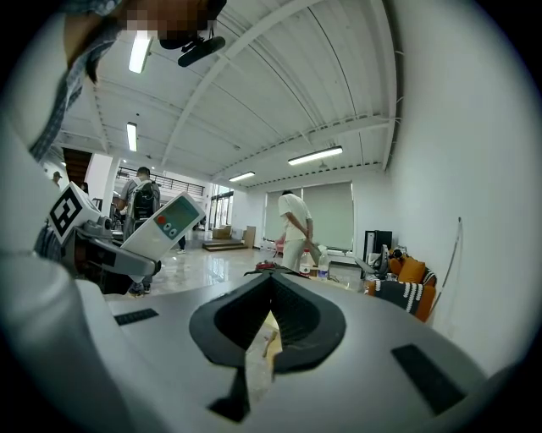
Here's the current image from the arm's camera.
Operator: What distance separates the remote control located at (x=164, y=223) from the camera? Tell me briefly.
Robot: It's roughly 0.17 m from the lens.
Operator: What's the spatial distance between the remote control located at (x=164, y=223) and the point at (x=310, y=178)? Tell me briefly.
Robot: approx 4.63 m
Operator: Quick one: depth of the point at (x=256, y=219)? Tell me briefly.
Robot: Depth: 5.49 m.
